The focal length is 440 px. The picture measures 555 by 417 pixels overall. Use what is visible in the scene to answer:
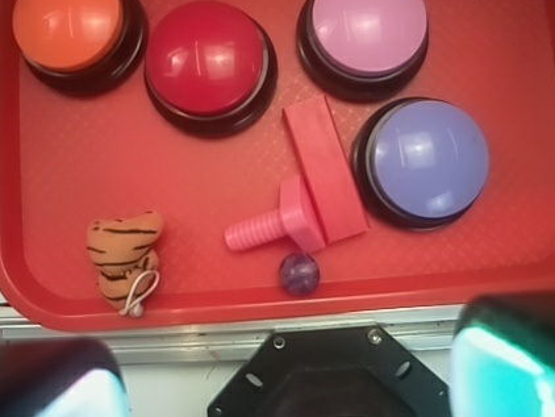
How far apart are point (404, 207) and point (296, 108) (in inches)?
3.54

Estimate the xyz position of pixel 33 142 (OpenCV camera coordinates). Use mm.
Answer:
(-163, -44, 289)

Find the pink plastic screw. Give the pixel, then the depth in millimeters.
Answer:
(291, 221), 244 millimeters

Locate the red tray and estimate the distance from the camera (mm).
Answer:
(553, 86), 288 mm

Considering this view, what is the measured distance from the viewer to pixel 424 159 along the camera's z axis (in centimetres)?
25.1

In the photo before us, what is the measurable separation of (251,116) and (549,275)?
219 mm

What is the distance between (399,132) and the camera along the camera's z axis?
0.25 metres

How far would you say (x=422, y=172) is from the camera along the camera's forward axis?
0.826ft

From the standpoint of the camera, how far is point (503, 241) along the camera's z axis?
0.28 metres

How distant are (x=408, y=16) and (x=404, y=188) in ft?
0.34

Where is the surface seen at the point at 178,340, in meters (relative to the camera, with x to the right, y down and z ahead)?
(-0.064, 0.084, 0.279)

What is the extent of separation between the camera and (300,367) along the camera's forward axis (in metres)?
0.26

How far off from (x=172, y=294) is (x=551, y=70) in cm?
30.2

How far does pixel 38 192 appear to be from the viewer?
0.29m

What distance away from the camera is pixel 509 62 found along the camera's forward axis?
28.9 centimetres

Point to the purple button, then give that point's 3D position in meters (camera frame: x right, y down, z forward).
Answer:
(428, 161), at (0.088, -0.028, 0.251)

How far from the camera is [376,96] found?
27.8 centimetres

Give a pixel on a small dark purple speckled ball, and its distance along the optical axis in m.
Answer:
[299, 272], 0.262 m
